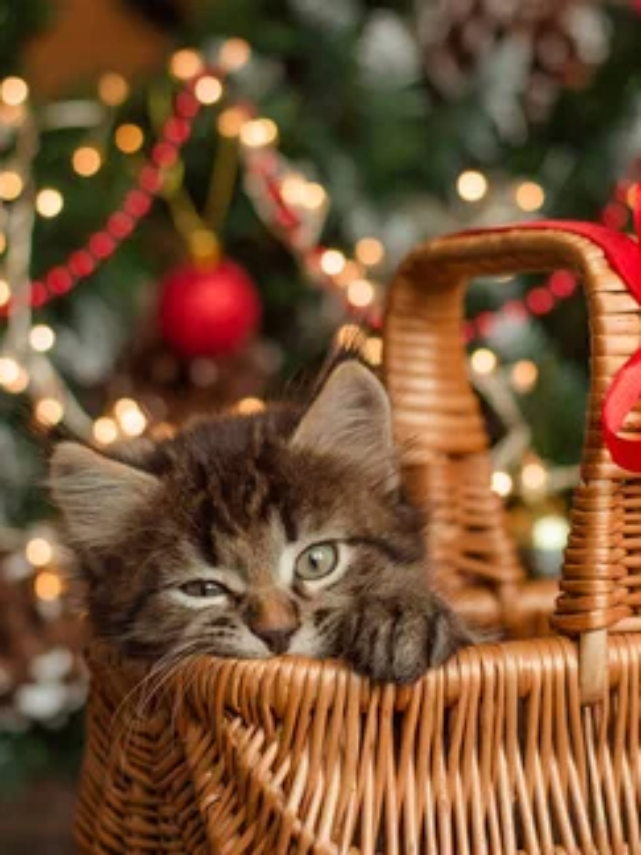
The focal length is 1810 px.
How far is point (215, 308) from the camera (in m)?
2.166
